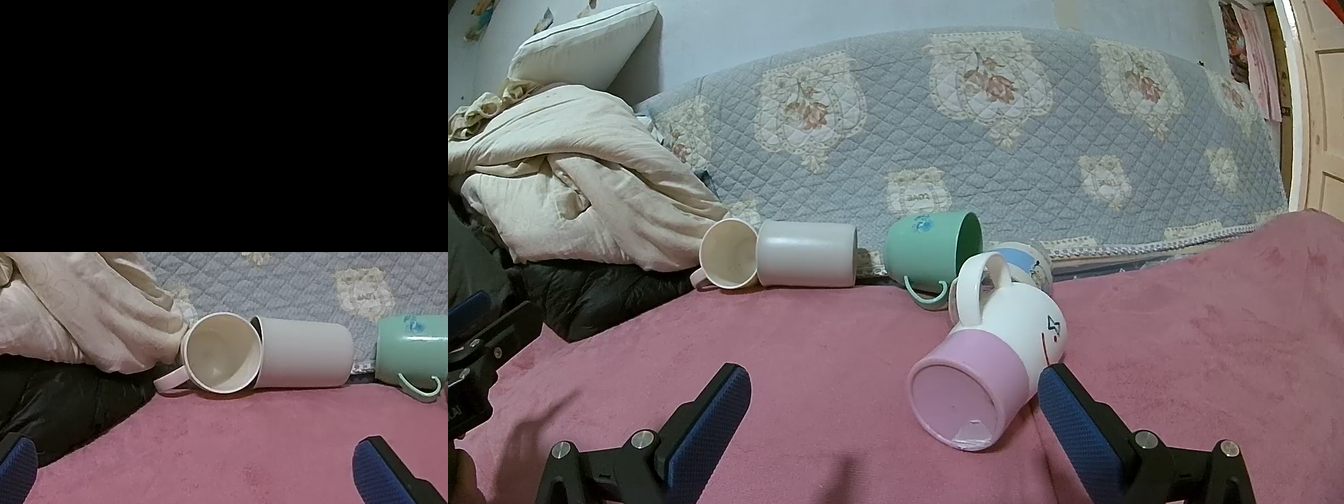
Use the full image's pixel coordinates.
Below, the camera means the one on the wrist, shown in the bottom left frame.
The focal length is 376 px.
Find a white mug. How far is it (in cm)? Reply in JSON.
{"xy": [221, 354], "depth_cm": 39.1}
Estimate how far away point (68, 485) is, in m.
0.243
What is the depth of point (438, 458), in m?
0.257
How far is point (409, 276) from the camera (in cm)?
50.2
